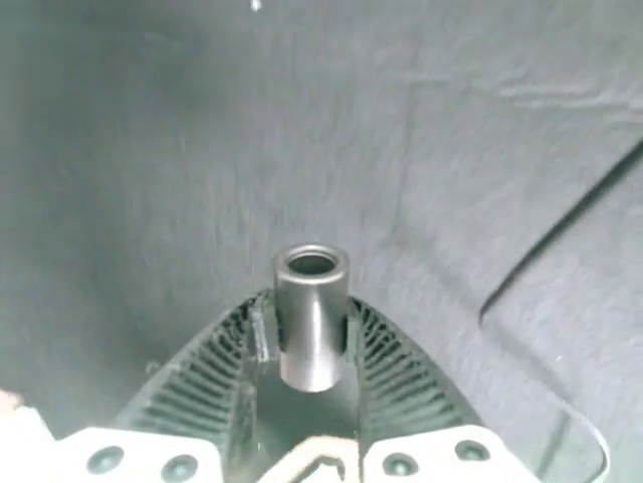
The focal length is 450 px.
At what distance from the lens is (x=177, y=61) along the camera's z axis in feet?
0.707

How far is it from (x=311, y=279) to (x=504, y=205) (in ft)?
0.474

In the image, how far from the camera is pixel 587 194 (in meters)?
0.223

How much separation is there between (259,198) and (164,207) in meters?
0.050

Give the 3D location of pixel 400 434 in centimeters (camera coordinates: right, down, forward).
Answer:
(1.2, 3.5, 8.2)

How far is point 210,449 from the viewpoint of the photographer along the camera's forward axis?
0.075 meters

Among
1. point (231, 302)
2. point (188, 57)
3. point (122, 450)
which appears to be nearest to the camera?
point (122, 450)

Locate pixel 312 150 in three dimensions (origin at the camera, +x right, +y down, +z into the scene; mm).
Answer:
(-10, -45, 223)

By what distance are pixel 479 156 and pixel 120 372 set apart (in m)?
0.224

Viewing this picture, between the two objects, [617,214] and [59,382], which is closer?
[617,214]

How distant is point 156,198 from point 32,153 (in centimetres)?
6.5

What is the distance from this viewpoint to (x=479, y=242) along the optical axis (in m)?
0.231

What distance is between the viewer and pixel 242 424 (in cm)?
9.0

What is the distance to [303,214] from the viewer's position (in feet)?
0.758

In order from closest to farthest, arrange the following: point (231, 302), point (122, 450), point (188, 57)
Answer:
point (122, 450)
point (188, 57)
point (231, 302)

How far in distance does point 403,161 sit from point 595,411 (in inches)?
6.78

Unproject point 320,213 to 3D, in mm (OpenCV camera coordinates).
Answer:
(-6, -14, 230)

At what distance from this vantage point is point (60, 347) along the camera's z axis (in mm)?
251

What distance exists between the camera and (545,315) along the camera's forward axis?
238 millimetres

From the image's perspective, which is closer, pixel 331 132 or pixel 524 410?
pixel 331 132

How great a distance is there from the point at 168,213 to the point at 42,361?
4.49 inches

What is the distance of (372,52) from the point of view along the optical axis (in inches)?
8.32
